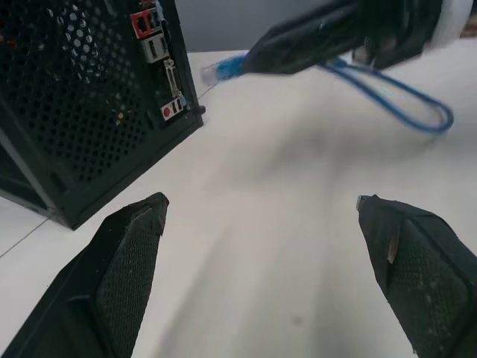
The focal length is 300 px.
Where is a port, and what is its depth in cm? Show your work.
Position in the image: (154, 51)
Edge pixels: (151, 37), (158, 59)
Span in pixels = sqrt((158 - 151)**2 + (59 - 37)**2) = 23 px
Real span ~ 2.0 cm
Depth = focal length * real span / span in pixels = 300 * 2.0 / 23 = 26.1 cm
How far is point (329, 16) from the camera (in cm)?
15.1
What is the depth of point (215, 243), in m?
0.199
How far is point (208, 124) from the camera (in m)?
0.347
